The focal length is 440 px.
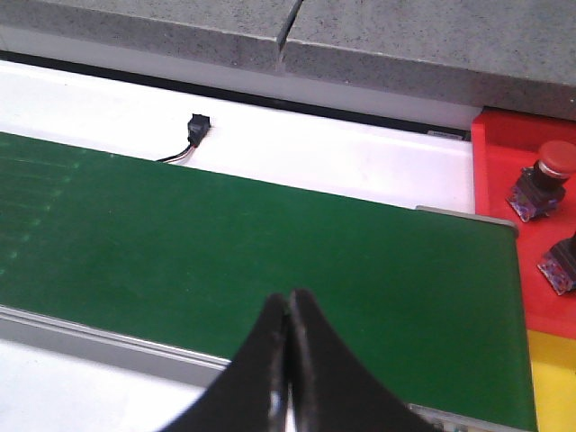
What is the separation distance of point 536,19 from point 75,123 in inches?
20.81

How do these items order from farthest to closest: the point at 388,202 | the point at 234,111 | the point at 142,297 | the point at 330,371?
the point at 234,111, the point at 388,202, the point at 142,297, the point at 330,371

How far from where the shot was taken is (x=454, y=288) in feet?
1.02

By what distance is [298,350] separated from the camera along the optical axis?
87 millimetres

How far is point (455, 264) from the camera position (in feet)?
1.06

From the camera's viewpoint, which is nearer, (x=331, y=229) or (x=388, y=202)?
(x=331, y=229)

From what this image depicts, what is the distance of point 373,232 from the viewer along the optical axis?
33.7 cm

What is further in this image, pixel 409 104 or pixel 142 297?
pixel 409 104

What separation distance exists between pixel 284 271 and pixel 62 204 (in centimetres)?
18.1

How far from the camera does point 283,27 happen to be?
1.541 ft

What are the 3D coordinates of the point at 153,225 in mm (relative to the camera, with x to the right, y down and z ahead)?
(-100, 15, 336)

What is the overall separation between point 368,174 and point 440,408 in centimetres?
25.8

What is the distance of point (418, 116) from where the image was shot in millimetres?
506

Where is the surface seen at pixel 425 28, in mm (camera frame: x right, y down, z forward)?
(149, -188, 474)

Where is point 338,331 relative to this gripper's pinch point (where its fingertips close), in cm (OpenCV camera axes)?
(3.2, 5.0, 17.2)

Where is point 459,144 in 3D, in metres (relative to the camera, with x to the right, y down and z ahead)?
(0.196, -0.069, 0.502)

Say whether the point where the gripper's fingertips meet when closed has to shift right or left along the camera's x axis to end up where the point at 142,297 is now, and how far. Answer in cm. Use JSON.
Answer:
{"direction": "left", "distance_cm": 9.9}

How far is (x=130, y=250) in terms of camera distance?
1.058 feet

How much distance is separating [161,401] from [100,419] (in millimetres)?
43

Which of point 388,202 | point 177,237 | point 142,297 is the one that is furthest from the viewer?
point 388,202

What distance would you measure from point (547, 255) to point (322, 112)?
0.918ft

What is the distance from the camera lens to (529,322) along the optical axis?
0.34 meters

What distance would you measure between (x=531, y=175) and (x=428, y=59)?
0.480 ft

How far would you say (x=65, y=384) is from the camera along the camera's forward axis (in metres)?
0.33

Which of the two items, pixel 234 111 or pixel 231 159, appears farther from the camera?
pixel 234 111

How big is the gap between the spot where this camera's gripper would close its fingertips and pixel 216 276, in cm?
20.2

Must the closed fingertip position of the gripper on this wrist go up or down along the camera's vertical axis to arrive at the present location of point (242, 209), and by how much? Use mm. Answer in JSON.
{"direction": "up", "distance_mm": 29}
